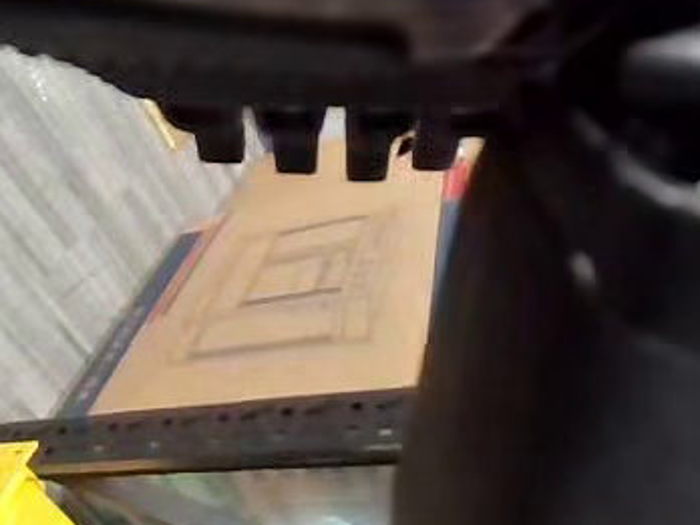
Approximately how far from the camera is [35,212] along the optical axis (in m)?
0.91

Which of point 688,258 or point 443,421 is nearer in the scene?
point 688,258

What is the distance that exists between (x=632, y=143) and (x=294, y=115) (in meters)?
0.05

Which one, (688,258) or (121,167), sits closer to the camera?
(688,258)

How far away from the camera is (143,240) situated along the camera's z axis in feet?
3.69

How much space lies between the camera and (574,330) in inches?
2.10

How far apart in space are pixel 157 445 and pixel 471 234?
0.49 metres

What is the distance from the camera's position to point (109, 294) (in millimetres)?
1024

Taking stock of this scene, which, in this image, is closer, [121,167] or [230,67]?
[230,67]

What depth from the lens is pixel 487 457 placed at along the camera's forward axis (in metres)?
0.06

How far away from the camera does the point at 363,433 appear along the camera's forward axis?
435 millimetres

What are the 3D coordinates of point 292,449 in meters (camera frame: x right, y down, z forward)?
(-0.043, 0.138, 0.456)

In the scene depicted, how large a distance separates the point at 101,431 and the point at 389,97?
556 millimetres

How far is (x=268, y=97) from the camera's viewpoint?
6.4cm

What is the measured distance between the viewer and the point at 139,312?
94.9 cm

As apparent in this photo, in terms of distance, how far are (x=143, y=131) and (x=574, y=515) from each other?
122.4cm

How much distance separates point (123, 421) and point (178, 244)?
0.60 m

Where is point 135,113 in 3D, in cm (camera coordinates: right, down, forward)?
(-41.9, -28.9, 114.8)

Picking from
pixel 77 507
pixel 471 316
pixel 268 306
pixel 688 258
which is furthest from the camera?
pixel 268 306

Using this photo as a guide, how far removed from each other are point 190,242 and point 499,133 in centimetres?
106.3

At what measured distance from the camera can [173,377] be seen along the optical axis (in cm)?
77.5

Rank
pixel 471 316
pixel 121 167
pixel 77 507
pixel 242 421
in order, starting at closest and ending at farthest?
pixel 471 316 → pixel 242 421 → pixel 77 507 → pixel 121 167

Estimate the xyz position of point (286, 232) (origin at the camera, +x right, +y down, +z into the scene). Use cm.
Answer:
(-10.1, -4.7, 95.4)
